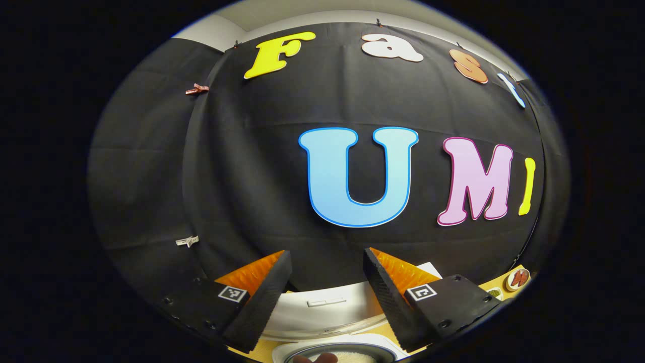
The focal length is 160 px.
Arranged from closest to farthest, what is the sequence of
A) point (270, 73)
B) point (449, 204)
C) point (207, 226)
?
point (449, 204) < point (270, 73) < point (207, 226)

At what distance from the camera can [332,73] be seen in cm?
39.7

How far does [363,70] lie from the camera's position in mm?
381

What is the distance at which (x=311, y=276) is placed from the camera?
0.467m

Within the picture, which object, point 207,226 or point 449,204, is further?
point 207,226

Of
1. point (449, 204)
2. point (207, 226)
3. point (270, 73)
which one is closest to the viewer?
point (449, 204)

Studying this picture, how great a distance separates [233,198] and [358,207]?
0.402m

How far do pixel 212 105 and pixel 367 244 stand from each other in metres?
0.817

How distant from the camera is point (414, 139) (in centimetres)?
37.8

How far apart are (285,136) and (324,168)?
0.514 ft

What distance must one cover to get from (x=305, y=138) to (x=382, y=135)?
212 mm

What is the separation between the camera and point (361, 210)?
1.375 feet

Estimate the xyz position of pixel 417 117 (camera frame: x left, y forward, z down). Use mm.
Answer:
(-269, 370, -222)

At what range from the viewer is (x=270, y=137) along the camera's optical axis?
446mm

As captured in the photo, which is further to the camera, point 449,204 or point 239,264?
point 239,264

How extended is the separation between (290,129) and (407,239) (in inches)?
19.54

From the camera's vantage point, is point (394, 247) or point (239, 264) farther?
point (239, 264)

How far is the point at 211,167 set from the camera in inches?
19.27

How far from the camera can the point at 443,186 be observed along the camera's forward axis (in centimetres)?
37.1

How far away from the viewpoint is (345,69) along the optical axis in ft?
1.275

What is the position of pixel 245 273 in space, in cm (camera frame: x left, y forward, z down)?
(6.0, 9.6, 7.5)

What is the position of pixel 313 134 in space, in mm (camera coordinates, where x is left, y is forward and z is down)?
(30, 424, -160)

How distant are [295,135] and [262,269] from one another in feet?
1.335
